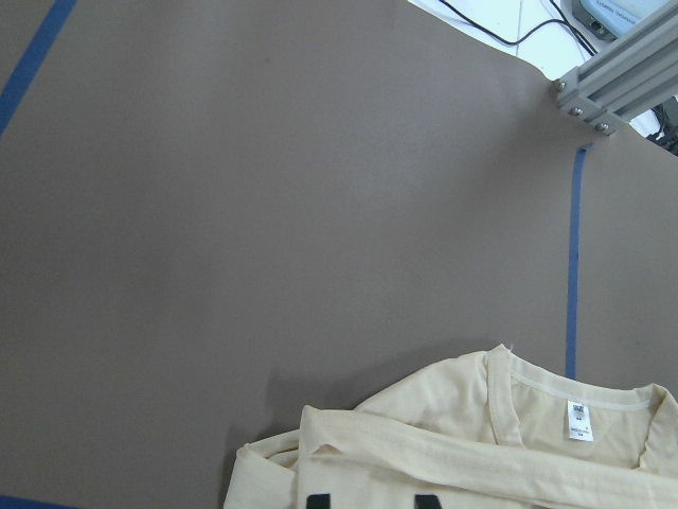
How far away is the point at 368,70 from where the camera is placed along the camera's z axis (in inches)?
14.46

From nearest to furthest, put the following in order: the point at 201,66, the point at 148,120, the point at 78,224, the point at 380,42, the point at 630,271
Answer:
the point at 78,224 → the point at 148,120 → the point at 201,66 → the point at 380,42 → the point at 630,271

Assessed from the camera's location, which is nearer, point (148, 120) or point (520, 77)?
point (148, 120)

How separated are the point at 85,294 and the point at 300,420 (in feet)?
0.433

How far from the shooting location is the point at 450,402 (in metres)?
0.316

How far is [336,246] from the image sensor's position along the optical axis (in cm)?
31.6

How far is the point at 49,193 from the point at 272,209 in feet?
0.395

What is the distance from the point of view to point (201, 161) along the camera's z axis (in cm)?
29.5

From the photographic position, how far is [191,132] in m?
0.298

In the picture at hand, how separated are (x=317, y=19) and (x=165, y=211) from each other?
0.189 meters

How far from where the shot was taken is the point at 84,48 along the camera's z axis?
11.21 inches

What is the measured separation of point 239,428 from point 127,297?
0.091m

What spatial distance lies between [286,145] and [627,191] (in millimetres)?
328

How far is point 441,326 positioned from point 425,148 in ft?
0.435

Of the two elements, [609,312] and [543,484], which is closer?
[543,484]

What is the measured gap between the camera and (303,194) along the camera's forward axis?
317 millimetres

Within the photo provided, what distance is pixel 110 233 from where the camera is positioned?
0.263m

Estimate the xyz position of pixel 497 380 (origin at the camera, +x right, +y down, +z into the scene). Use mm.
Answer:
(107, 83, 333)

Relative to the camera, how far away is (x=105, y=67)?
0.286 metres

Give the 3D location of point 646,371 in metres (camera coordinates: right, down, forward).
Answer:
(0.249, 0.093, 0.399)

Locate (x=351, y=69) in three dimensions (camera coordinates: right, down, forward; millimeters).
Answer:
(9, -138, 361)

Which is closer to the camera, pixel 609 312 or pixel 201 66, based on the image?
pixel 201 66

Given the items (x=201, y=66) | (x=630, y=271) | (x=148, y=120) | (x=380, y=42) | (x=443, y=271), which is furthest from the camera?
(x=630, y=271)
